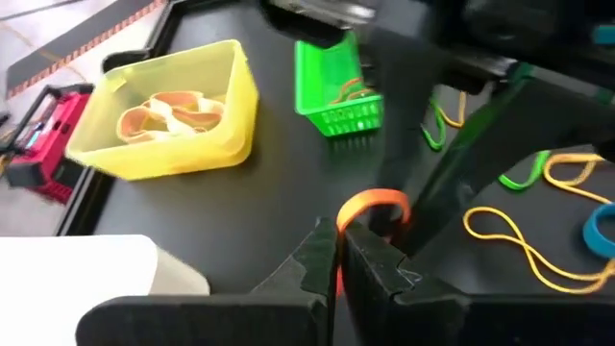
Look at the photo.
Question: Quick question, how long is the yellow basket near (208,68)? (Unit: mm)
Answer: Looks like 203 millimeters.

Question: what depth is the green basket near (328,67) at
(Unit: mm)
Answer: Approximately 359 millimeters.

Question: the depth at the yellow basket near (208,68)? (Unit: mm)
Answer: About 360 millimeters.

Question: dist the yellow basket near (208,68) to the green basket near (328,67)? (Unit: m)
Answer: That's roughly 0.139 meters.

